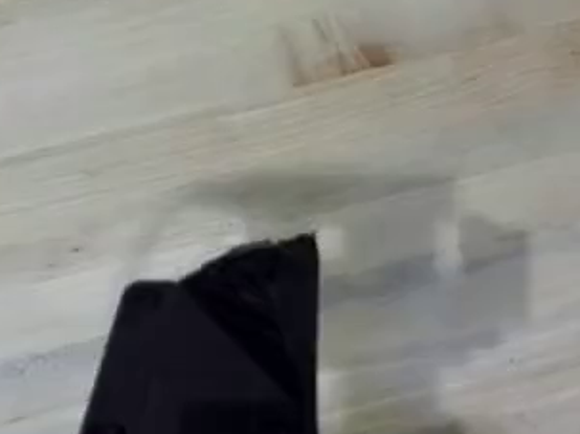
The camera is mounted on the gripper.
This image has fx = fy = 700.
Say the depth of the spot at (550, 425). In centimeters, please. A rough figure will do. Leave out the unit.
49
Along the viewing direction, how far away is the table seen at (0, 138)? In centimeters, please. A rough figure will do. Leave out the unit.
50
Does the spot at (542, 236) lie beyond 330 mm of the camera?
yep
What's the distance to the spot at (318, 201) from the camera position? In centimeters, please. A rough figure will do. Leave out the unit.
50
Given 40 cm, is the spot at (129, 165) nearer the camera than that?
nope
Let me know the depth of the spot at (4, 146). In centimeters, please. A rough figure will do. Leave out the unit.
50
